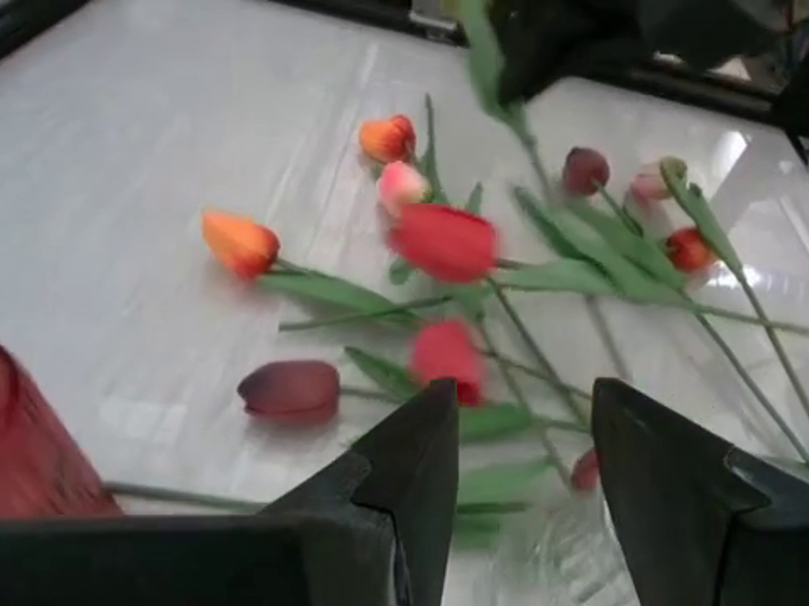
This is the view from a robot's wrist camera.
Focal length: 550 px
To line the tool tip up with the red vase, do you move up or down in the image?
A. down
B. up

A

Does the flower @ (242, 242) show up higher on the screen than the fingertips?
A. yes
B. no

A

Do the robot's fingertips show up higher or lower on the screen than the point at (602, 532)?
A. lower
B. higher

B

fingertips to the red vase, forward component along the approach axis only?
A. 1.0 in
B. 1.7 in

A

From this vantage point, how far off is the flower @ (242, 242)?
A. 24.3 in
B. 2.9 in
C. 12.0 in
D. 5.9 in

C

